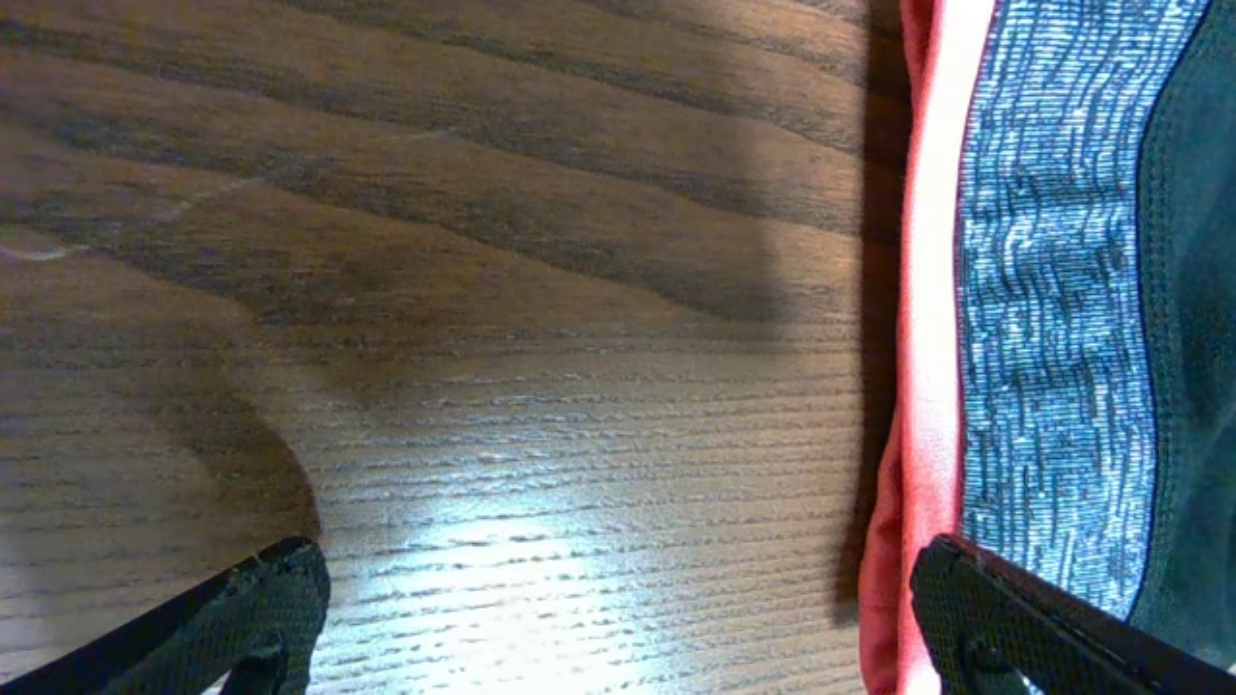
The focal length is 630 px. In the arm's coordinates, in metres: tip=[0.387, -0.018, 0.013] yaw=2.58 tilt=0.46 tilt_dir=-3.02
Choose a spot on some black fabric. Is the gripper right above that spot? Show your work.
Black fabric: at (1186, 174)
Spot straight below the gripper: (574, 509)
Error right in the image ≈ 0.142 m
Error up in the image ≈ 0.066 m
Image right, in the arm's axes = (cos(yaw), sin(yaw)) = (cos(2.58), sin(2.58)) = (-0.846, 0.533)
Image up, in the arm's axes = (-sin(yaw), cos(yaw)) = (-0.533, -0.846)
Move = error right × image right + error up × image up = 0.142 × (-0.846, 0.533) + 0.066 × (-0.533, -0.846) = (-0.155, 0.020) m
Target = tip + move = (0.387, -0.018) + (-0.155, 0.020) = (0.232, 0.002) m
Distance to move = √((-0.155)² + 0.020²) = 0.156 m
Lined up (within 0.02 m)? 0.156 ≥ 0.02, so no
